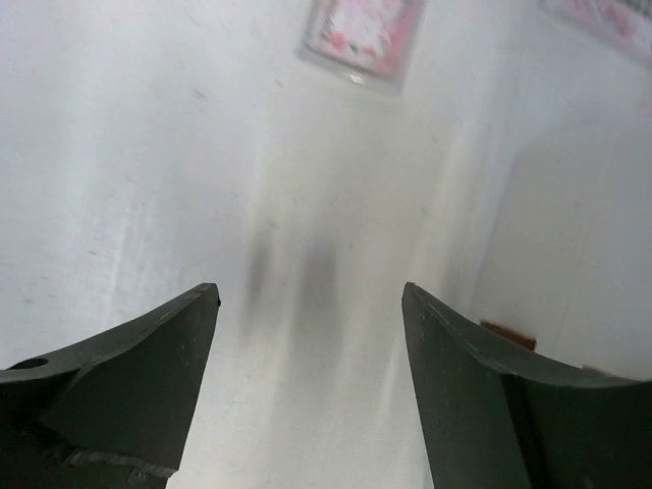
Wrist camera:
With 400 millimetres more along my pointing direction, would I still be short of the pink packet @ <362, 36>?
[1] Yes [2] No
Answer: [2] No
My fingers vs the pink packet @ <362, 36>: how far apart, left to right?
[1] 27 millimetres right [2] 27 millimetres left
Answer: [1] 27 millimetres right
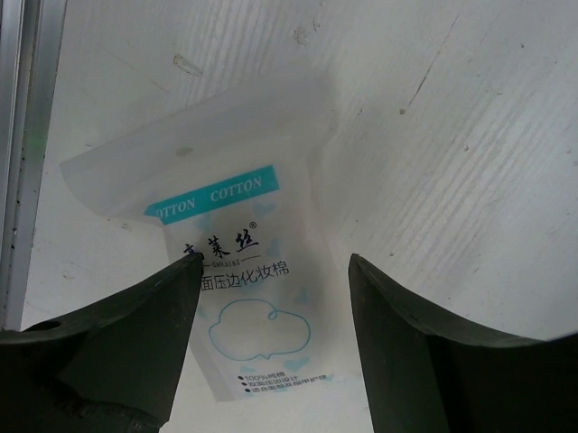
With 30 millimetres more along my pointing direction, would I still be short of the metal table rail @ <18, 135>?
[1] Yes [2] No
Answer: [1] Yes
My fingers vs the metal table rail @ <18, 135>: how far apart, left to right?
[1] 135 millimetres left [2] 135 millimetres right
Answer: [1] 135 millimetres left
